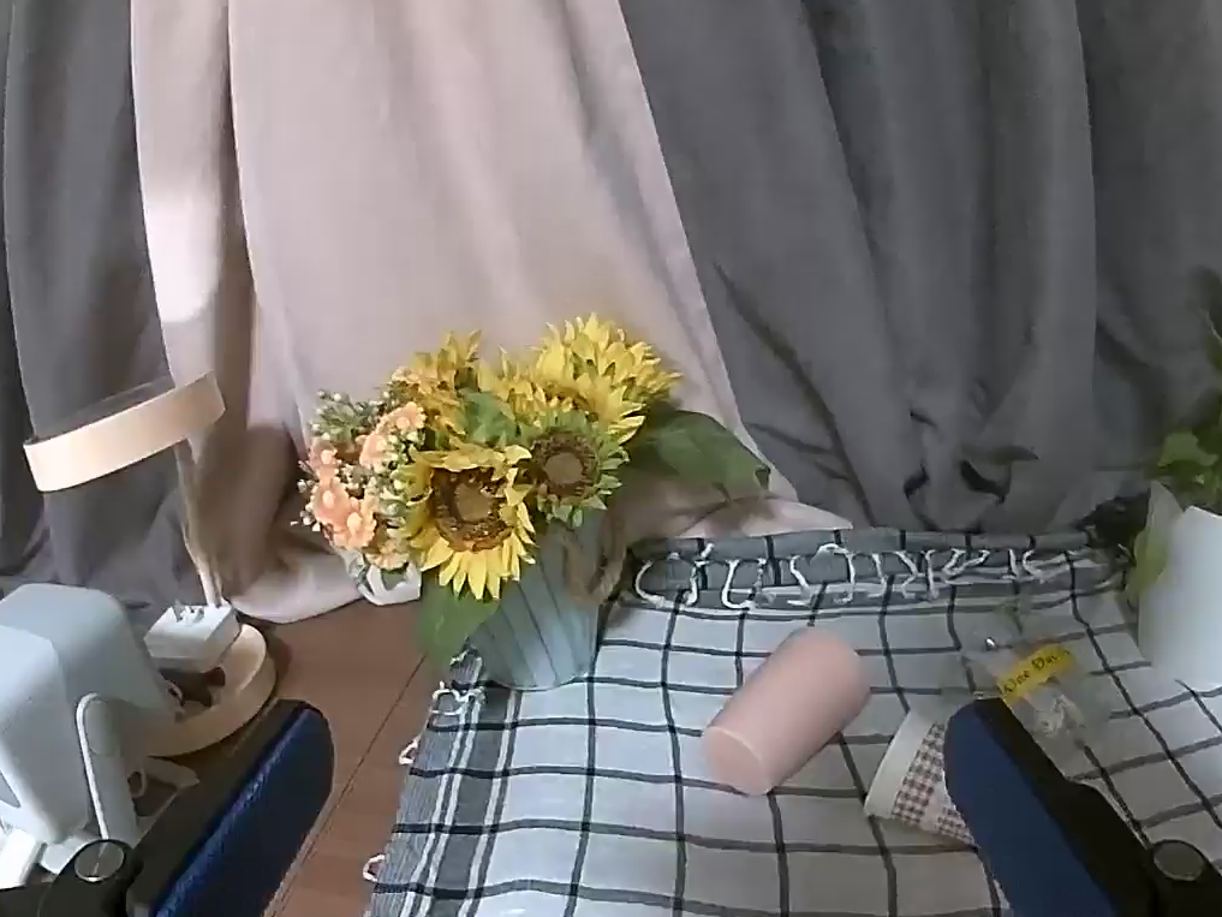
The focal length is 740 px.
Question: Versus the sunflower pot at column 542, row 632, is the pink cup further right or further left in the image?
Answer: Right

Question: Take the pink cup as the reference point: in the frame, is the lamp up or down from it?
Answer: Up

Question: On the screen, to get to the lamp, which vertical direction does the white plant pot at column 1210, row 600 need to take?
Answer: Up

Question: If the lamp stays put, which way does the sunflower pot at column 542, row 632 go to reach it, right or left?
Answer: Left

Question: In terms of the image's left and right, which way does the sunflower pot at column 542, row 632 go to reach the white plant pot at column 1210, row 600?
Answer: Right

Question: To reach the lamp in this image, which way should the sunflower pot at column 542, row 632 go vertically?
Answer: Up

